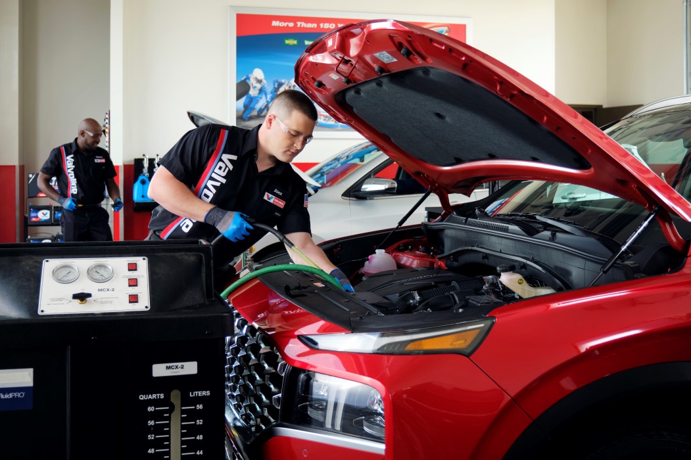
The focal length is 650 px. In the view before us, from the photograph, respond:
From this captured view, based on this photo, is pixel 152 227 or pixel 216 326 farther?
pixel 152 227

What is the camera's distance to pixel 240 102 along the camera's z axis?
7.45 m

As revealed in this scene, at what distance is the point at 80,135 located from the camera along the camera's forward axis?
6.12m

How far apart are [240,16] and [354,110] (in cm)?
555

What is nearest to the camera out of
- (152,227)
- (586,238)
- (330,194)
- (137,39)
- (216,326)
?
(216,326)

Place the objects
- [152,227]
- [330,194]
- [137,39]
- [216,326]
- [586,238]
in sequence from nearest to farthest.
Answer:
[216,326] → [586,238] → [152,227] → [330,194] → [137,39]

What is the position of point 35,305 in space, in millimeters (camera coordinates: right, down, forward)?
(-595, 145, 1235)

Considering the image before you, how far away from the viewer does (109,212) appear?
7552mm

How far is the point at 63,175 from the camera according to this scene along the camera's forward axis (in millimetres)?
6137

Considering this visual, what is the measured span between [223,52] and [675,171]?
6.06m

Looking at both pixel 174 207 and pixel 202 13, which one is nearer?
pixel 174 207

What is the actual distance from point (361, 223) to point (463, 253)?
2.44 meters

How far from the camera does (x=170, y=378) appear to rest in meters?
1.27

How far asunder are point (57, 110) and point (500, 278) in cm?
755

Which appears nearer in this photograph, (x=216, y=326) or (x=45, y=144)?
(x=216, y=326)

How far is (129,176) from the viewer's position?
714 centimetres

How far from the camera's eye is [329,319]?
1586 millimetres

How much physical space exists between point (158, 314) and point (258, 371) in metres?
0.49

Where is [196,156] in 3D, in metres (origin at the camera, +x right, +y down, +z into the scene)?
(-0.64, -0.32, 2.78)

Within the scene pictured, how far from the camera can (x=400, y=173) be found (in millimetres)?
5209

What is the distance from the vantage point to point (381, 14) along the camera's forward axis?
774 centimetres

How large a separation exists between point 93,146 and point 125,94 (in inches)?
40.7

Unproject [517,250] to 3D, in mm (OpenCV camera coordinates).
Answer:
(579, 70, 2217)
